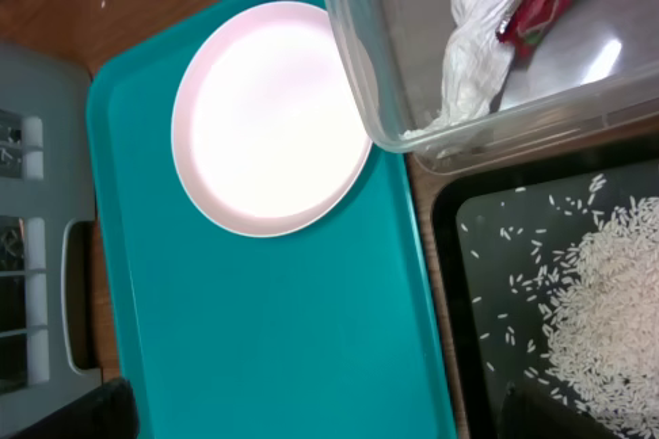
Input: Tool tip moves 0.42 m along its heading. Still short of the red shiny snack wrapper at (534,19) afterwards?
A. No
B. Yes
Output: A
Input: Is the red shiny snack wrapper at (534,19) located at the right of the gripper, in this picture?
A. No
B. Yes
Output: B
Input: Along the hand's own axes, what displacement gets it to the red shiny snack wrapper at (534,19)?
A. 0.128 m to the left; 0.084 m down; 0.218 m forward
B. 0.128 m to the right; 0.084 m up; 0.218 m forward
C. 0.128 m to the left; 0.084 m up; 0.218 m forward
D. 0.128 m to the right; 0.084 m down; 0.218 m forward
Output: B
